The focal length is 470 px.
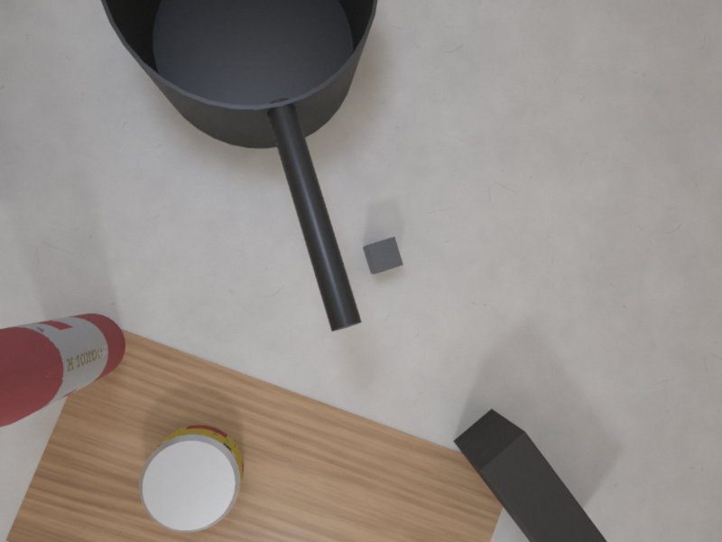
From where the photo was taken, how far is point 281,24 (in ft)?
1.475

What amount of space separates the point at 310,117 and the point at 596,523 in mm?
502

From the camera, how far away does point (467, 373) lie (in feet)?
1.560

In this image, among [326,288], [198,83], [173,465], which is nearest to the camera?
[326,288]

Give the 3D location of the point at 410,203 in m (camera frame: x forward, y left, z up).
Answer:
(0.469, -0.049, 0.068)

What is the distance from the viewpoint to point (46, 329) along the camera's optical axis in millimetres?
326

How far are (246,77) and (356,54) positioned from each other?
146 millimetres

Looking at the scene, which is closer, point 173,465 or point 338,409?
point 173,465

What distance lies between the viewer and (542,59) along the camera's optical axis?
490 millimetres

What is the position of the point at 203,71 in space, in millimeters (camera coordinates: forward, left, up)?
(439, 148, 187)

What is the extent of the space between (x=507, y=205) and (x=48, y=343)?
1.364 feet

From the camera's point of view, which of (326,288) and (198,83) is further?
(198,83)

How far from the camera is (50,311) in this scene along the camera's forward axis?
0.423 m

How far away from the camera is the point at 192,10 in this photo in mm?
439

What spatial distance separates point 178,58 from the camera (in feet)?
1.431

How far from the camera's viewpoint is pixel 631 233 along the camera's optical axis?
1.647 feet

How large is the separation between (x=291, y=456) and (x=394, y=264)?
210mm

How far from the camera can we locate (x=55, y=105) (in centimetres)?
42.5

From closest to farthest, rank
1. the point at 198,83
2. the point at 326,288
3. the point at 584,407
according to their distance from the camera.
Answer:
the point at 326,288, the point at 198,83, the point at 584,407

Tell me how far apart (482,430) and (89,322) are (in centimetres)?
36.7

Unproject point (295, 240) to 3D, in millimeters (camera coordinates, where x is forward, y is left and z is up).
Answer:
(453, 64, 29)

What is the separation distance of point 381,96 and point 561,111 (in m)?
0.194

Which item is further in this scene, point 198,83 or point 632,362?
point 632,362
